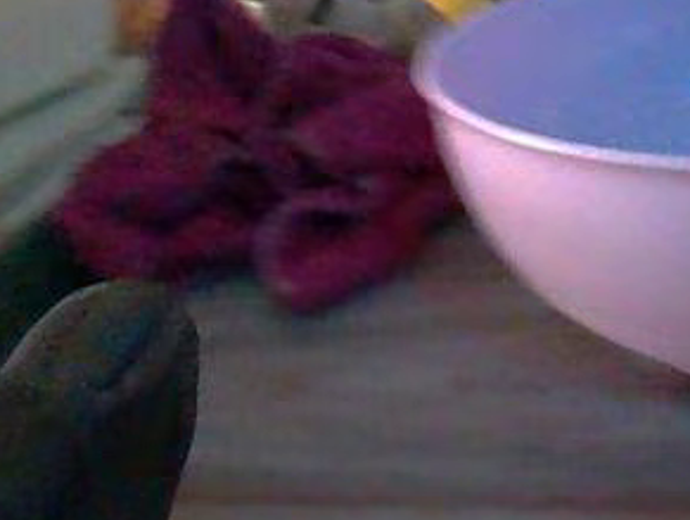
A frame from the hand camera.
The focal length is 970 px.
the depth at the spot at pixel (494, 43) in millimetres? -> 214
Which of the spot at pixel (537, 186) or the spot at pixel (506, 62) is the shorter distance from the camera? -> spot at pixel (537, 186)
Estimate the distance between the camera and the spot at pixel (575, 402). (Unit: millimetres) -> 182
So how far away from us is the spot at pixel (622, 492) in this picture in millimetres? -> 158
Estimate how far from the lens the spot at pixel (43, 103) is. (Unit: millimetres) -> 361
Tell me the distance between the camera and the spot at pixel (477, 36). (Unit: millimetres) -> 214
